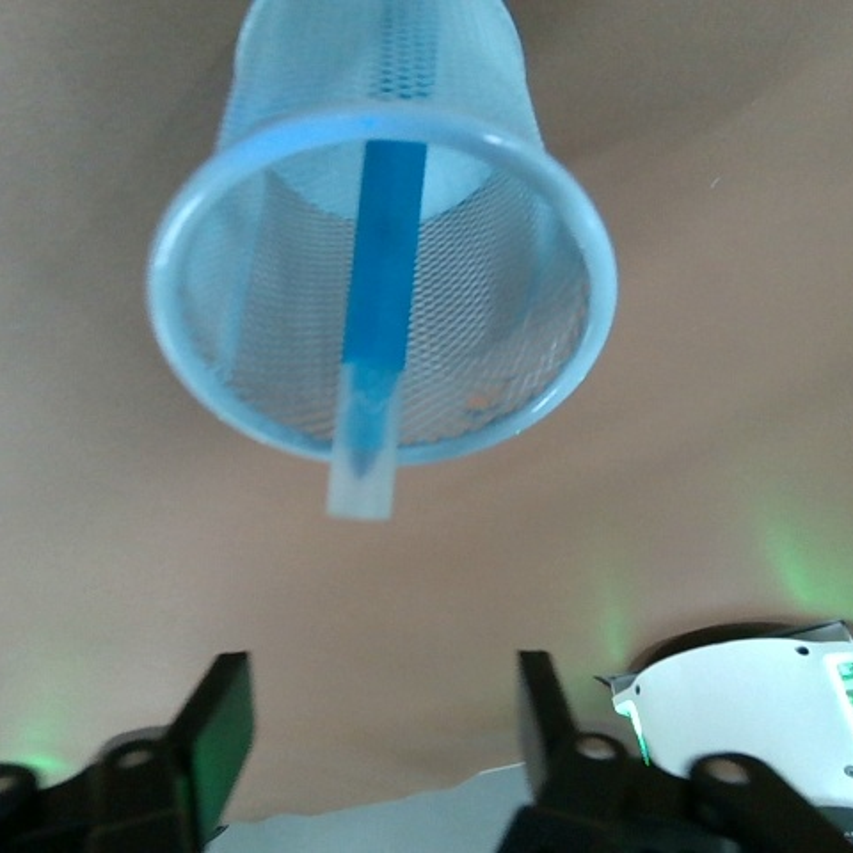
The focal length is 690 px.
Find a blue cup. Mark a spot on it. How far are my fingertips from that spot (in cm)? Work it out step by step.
Where the fingertips would meet: pixel (383, 679), depth ≈ 16.4 cm
Blue cup: pixel (382, 285), depth ≈ 16.2 cm
Forward = object depth - fingertip depth = 16.2 - 16.4 = -0.2 cm
Right of the fingertips ≈ 0.0 cm
Down from the fingertips ≈ -9.4 cm
Total distance = √(forward² + right² + down²) = √((-0.2)² + 0.0² + (-9.4)²) = 9.4 cm
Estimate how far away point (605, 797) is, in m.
0.099
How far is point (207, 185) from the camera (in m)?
0.113
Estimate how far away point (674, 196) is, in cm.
22.3
